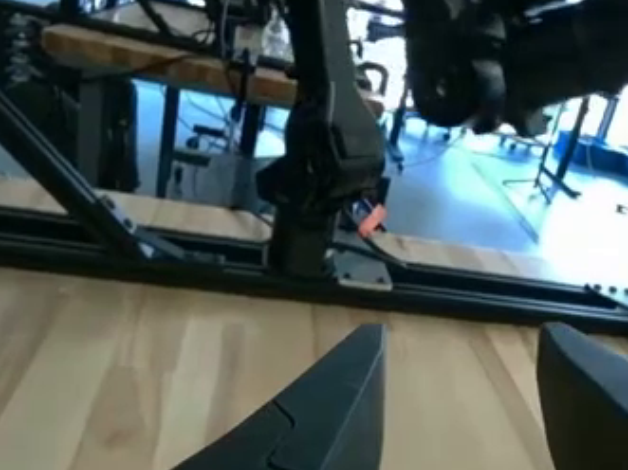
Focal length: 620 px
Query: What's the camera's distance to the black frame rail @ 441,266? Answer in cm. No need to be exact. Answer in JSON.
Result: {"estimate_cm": 62}
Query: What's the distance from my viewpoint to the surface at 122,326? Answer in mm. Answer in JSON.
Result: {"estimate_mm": 477}
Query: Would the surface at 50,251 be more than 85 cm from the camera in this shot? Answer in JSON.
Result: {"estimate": false}
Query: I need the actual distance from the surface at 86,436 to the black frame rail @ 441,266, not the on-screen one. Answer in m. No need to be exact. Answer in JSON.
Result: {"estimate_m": 0.37}
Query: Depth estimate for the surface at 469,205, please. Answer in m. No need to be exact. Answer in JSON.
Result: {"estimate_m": 3.61}
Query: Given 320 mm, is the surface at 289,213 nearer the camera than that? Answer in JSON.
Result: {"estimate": false}
